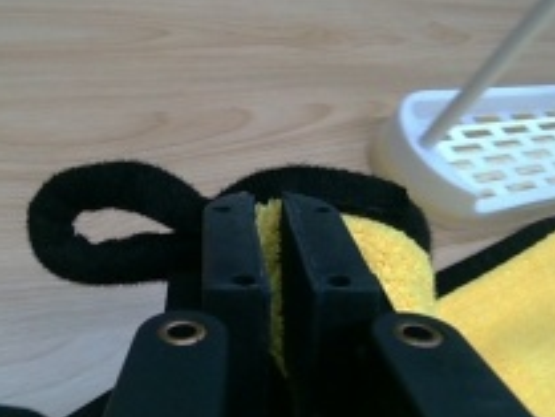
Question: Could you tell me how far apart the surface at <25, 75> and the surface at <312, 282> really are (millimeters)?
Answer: 204 mm

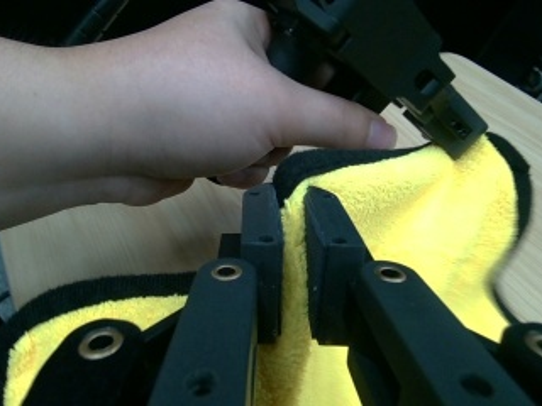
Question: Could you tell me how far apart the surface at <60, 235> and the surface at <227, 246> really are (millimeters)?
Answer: 181 mm

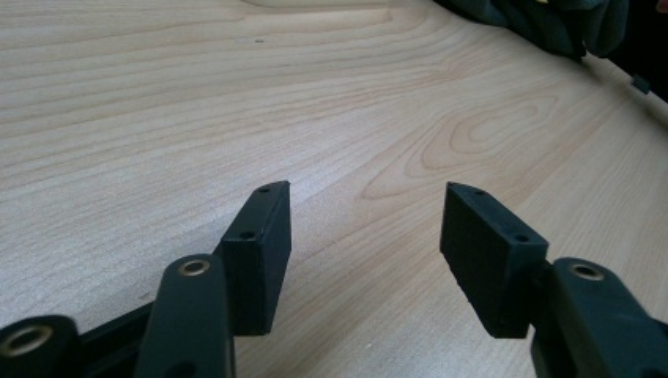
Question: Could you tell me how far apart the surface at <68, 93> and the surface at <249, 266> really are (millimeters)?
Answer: 113 mm

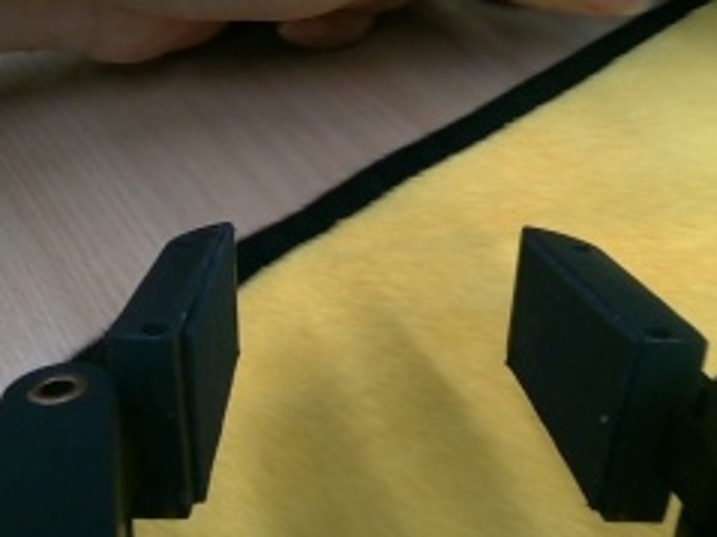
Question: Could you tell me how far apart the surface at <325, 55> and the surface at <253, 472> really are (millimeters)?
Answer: 131 mm

